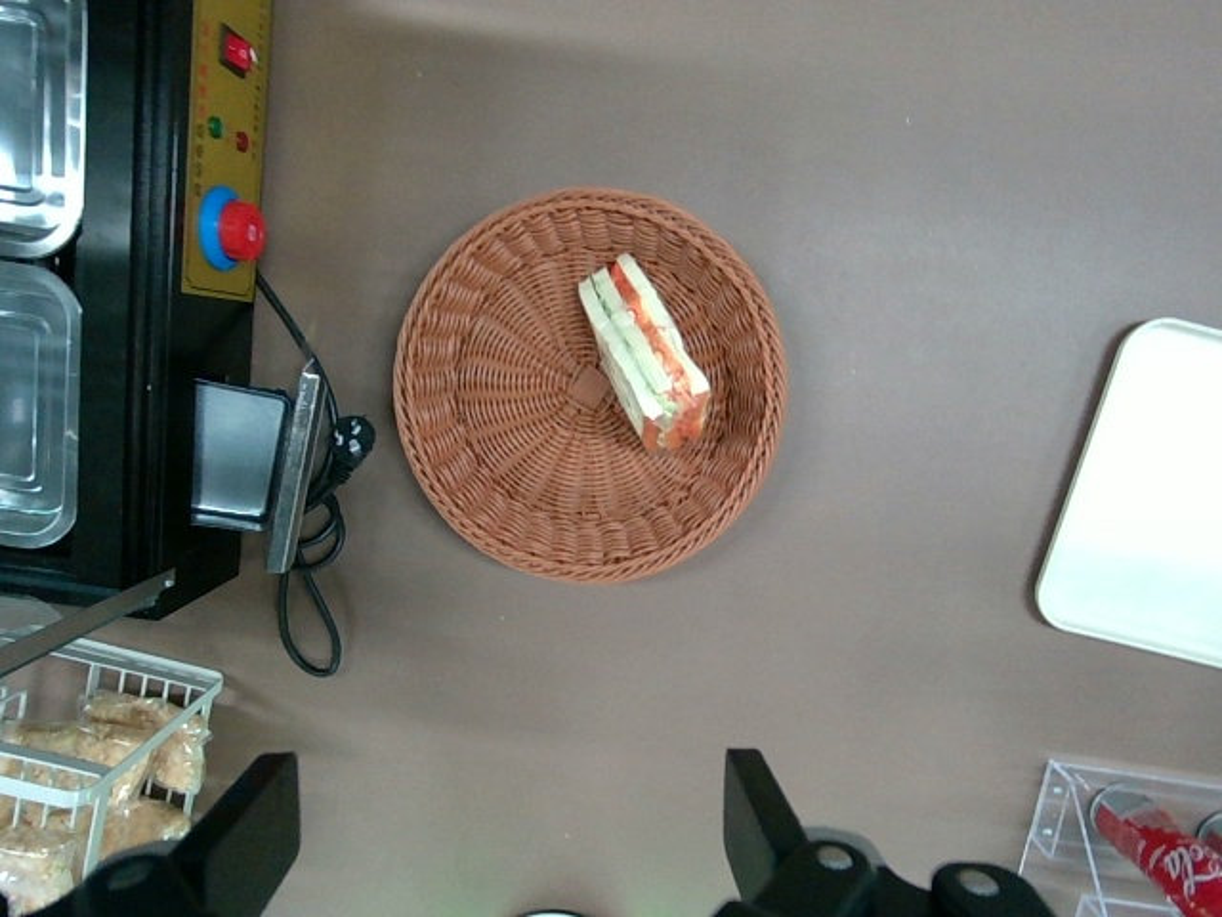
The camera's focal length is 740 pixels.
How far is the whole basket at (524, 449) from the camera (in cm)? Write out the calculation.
True size ≈ 28.7 cm
Edges: (563, 579), (615, 191)
Apparent size = √((615 - 563)² + (579 - 191)²) = 391 px
Depth = focal length × true size / apparent size = 740 × 28.7 / 391 = 54.3 cm
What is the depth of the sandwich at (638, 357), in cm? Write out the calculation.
True size ≈ 5.9 cm
Edges: (608, 375), (679, 334)
Apparent size = √((679 - 608)² + (375 - 334)²) = 82 px
Depth = focal length × true size / apparent size = 740 × 5.9 / 82 = 53.2 cm
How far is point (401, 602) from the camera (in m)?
0.62
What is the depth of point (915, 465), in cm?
60.4
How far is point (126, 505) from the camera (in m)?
0.47
